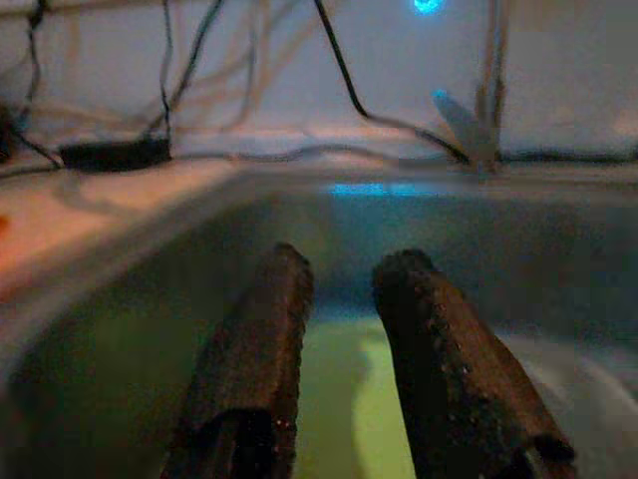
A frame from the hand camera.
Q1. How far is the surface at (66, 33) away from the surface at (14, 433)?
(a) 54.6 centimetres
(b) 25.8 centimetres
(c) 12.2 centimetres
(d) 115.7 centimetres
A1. (a) 54.6 centimetres

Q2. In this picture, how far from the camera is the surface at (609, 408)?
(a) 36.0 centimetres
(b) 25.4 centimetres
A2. (b) 25.4 centimetres

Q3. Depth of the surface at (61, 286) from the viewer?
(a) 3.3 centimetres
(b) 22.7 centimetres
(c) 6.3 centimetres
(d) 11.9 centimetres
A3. (b) 22.7 centimetres

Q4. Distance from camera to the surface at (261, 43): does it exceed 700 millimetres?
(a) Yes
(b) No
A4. (b) No

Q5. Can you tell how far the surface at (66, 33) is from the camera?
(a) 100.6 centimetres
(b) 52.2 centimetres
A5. (b) 52.2 centimetres

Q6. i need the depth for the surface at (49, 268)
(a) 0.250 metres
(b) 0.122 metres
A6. (a) 0.250 metres

